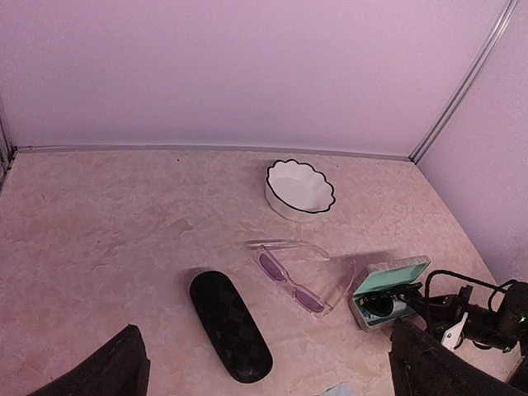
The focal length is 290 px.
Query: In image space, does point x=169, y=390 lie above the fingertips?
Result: No.
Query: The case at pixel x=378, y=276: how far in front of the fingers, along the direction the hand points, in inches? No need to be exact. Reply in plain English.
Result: Along where the gripper points, the separation between its tips and the case at pixel x=378, y=276 is 10 inches.
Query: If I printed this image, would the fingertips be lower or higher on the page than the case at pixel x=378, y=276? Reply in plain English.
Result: In the image, the fingertips appear lower than the case at pixel x=378, y=276.
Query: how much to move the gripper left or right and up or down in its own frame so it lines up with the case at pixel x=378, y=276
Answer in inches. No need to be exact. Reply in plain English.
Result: Aligning the claw with the case at pixel x=378, y=276 in the end effector's frame takes 7 inches to the right and 8 inches down.
